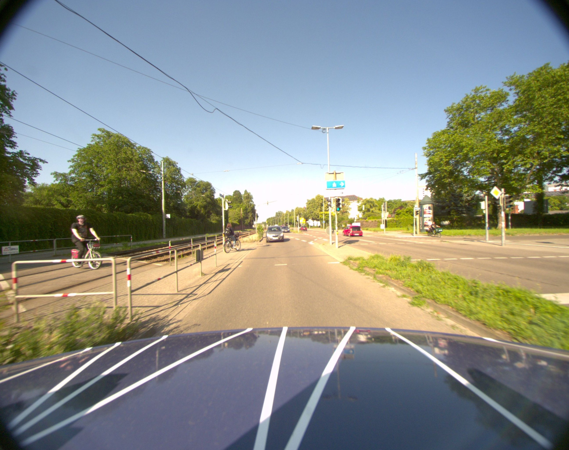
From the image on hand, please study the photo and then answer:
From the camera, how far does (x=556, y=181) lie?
2619 cm

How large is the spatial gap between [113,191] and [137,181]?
7.40 meters

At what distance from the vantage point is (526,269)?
22.2 feet

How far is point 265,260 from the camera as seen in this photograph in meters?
9.73

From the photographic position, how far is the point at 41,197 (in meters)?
54.6

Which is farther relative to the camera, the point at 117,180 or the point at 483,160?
the point at 117,180

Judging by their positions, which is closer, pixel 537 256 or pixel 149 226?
pixel 537 256

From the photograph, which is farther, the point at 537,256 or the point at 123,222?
the point at 123,222

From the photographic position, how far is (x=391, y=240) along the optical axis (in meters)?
18.7

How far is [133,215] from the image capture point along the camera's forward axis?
22653mm

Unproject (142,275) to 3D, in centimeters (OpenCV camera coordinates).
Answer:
(-492, 164, 687)

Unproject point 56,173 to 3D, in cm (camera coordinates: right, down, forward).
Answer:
(-3157, -741, 2752)

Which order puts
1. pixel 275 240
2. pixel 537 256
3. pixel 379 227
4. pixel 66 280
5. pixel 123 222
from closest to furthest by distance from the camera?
pixel 66 280 → pixel 537 256 → pixel 275 240 → pixel 123 222 → pixel 379 227

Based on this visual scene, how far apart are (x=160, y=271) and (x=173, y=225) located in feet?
84.8

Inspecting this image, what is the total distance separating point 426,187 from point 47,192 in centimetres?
9327

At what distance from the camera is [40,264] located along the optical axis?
9682 mm

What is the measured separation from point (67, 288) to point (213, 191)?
165 ft

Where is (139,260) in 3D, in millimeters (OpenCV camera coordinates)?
(-7493, 1721, 10277)

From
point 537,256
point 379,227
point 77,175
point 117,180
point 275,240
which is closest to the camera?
point 537,256

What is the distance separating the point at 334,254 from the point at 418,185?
2296cm

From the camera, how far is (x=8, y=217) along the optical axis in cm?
1173

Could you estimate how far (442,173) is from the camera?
27762 mm

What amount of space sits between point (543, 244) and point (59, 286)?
83.8ft
